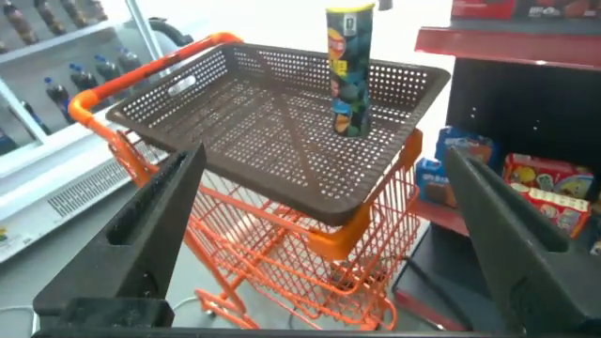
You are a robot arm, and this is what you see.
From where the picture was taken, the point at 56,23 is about 126.1 cm away.
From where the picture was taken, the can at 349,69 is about 43.5 cm away.
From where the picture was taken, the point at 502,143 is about 70.6 cm away.
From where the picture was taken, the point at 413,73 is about 51.5 cm away.
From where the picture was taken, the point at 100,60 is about 139.0 cm away.
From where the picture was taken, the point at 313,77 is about 61.9 cm away.
